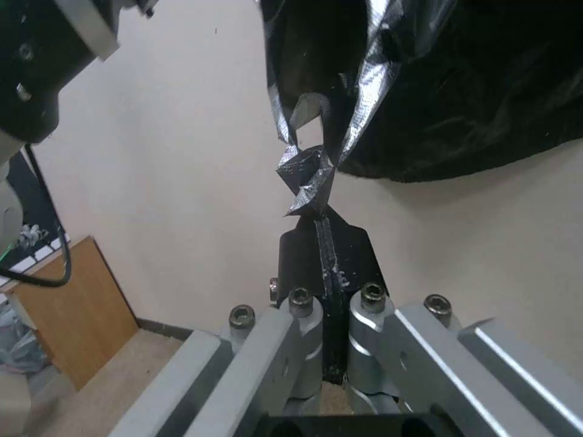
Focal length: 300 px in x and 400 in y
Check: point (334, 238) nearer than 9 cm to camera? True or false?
False

